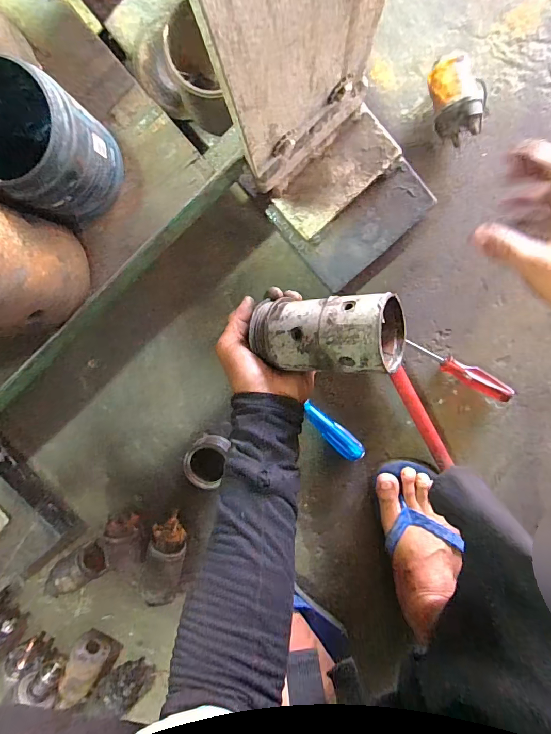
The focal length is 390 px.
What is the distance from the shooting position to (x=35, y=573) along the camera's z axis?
610 mm

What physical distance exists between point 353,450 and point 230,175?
350 millimetres

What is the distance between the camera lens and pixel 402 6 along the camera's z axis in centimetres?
43.5

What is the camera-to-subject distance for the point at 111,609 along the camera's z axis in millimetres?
606

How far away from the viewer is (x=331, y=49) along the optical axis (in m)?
0.27

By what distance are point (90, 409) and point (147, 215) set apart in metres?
0.31

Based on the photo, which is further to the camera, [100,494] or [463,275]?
[100,494]

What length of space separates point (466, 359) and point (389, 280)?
0.14 meters

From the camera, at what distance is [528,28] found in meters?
0.43

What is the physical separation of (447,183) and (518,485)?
405 millimetres

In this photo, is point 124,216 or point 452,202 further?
point 452,202

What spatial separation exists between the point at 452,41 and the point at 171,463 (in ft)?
2.05

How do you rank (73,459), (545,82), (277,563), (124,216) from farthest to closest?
1. (73,459)
2. (545,82)
3. (124,216)
4. (277,563)

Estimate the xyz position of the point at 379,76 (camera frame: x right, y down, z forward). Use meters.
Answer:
(0.122, -0.341, 0.452)

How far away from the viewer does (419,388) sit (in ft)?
1.67

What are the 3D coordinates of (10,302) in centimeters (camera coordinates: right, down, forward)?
(-19.7, -4.8, 28.7)

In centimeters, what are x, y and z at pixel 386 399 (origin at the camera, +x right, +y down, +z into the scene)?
(14.7, 4.3, 51.3)

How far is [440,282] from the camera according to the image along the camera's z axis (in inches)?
19.06

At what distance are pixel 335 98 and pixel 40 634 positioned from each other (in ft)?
2.74

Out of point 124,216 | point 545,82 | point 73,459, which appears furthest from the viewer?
point 73,459

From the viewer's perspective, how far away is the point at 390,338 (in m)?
0.35

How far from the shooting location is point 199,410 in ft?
1.73
